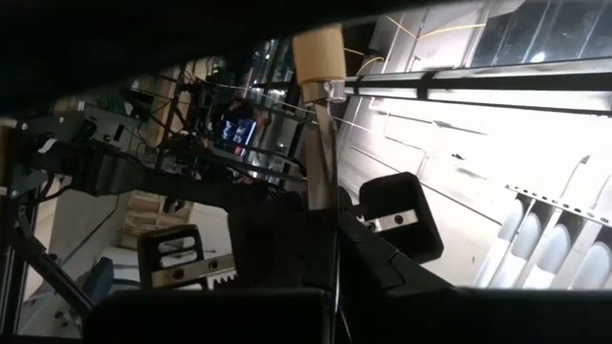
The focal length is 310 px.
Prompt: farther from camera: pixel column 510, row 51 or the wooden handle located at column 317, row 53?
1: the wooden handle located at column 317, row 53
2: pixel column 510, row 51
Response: 2

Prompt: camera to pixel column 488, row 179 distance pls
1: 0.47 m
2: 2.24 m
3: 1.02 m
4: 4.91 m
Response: 2

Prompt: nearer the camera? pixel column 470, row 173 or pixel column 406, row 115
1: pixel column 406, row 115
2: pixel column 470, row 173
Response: 2

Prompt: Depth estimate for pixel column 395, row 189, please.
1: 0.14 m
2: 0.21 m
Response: 2

